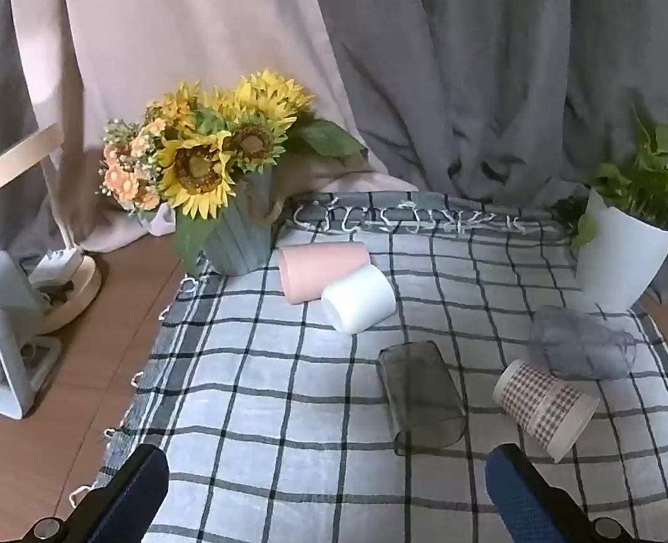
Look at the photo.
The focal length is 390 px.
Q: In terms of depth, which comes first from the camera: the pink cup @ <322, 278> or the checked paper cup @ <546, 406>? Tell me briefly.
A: That would be the checked paper cup.
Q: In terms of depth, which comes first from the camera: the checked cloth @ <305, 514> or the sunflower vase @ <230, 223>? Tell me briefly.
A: That would be the checked cloth.
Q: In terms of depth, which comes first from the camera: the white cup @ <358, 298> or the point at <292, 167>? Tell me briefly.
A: That would be the white cup @ <358, 298>.
